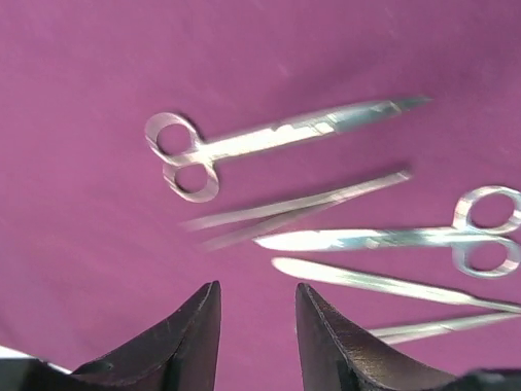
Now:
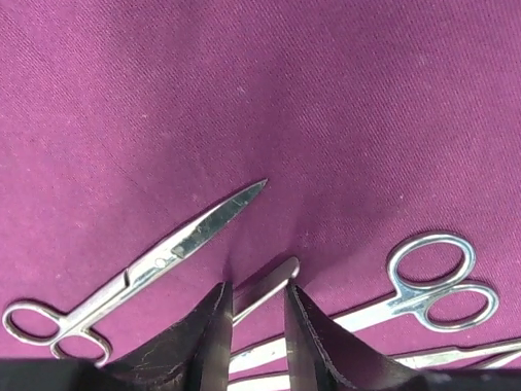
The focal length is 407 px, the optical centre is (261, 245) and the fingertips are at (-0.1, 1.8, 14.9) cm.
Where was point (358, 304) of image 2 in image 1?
[424, 225]
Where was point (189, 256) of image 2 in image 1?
[337, 135]
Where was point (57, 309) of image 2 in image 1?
[201, 133]
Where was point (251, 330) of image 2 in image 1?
[337, 215]
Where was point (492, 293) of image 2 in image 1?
[519, 254]
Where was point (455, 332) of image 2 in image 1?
[475, 279]
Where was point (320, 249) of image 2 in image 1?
[428, 167]
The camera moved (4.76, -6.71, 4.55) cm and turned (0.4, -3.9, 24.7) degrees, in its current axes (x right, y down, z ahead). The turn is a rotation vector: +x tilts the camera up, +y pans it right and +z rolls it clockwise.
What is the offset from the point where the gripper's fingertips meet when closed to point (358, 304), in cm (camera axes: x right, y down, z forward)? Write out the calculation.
Match in image 1: (424, 225)
Lens distortion: small
With the camera's turn undone = (424, 225) rotated by (-0.4, 3.9, -24.7) degrees = (432, 153)
Parallax in y = 153 - 304 = -151 px
Pixels from centre = 153 - 245 = -92 px
Depth = (focal length * move down - pixels from centre * move ahead) / parallax = (407 * (-6.71) - (-92) * 4.55) / (-151) = (-2730.97 - (-418.6)) / (-151) = -2312.37 / (-151) = 15.3 cm
Right of the camera = (x - centre x) * depth / focal length = (358 - 261) * 15.3 / 407 = 3.6 cm
Down from the camera = (y - centre y) * depth / focal length = (304 - 245) * 15.3 / 407 = 2.2 cm
From the fingertips = (right, down, depth) - fingertips = (3.6, 2.2, 15.3) - (-0.1, 1.8, 14.9) = (3.7, 0.4, 0.4) cm
Would closing now pinch that exact spot? maybe
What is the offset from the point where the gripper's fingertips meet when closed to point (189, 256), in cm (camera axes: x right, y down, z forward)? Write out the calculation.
Match in image 1: (337, 135)
Lens distortion: small
With the camera's turn undone = (337, 135) rotated by (-0.4, 3.9, -24.7) degrees = (312, 109)
Parallax in y = 109 - 256 = -147 px
Pixels from centre = 109 - 245 = -136 px
Depth = (focal length * move down - pixels from centre * move ahead) / parallax = (407 * (-6.71) - (-136) * 4.55) / (-147) = (-2730.97 - (-618.8)) / (-147) = -2112.17 / (-147) = 14.4 cm
Right of the camera = (x - centre x) * depth / focal length = (189 - 261) * 14.4 / 407 = -2.5 cm
Down from the camera = (y - centre y) * depth / focal length = (256 - 245) * 14.4 / 407 = 0.4 cm
From the fingertips = (right, down, depth) - fingertips = (-2.5, 0.4, 14.4) - (-0.1, 1.8, 14.9) = (-2.4, -1.4, -0.5) cm
Would closing now pinch that exact spot? maybe
